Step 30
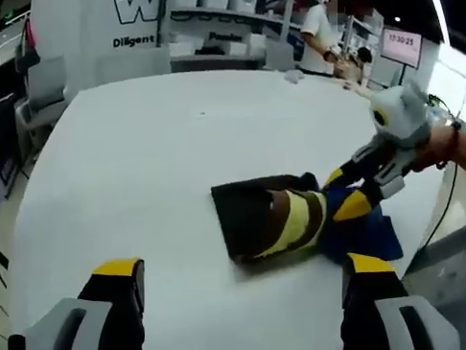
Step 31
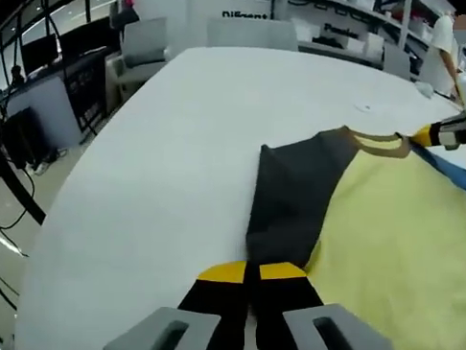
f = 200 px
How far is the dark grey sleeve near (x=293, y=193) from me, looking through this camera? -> 0.5 feet.
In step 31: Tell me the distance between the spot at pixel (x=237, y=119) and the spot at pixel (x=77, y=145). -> 6.2 feet.
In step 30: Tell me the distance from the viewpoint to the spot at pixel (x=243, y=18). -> 7.5 feet.
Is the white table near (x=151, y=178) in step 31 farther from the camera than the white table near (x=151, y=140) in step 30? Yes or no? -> No.
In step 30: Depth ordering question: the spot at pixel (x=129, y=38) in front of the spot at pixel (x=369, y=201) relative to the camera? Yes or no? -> No.
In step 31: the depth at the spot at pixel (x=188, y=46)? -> 6.7 feet.
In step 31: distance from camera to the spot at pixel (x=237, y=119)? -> 0.9 feet.
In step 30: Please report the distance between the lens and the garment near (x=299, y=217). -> 0.7 feet.
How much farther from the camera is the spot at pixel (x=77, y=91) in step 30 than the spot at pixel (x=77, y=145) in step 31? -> 1.0 feet.
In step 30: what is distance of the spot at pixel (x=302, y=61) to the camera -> 5.0 feet.
